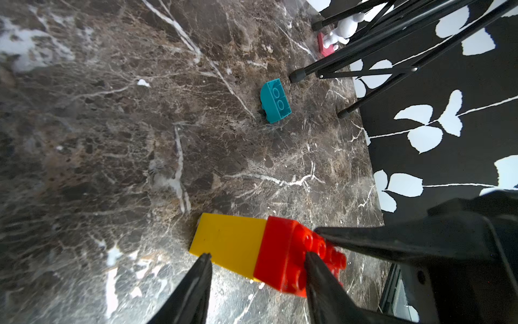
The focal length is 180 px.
### What forward distance along the gripper's axis separates the fingertips from the tall yellow lego brick? Answer in inches.
1.1 inches

### lateral offset of the tall yellow lego brick from the gripper fingers? Answer in inches.
0.7 inches left

